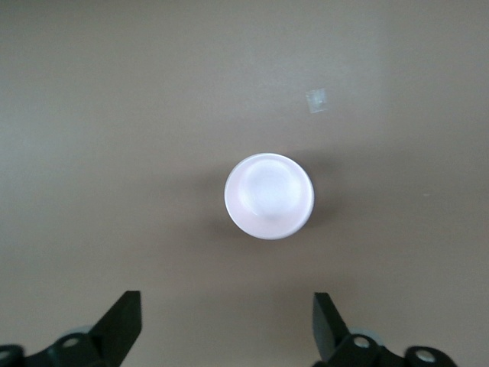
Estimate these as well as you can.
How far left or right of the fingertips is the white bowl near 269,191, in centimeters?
4.3 right
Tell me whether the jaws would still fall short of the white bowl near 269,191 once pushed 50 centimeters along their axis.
no
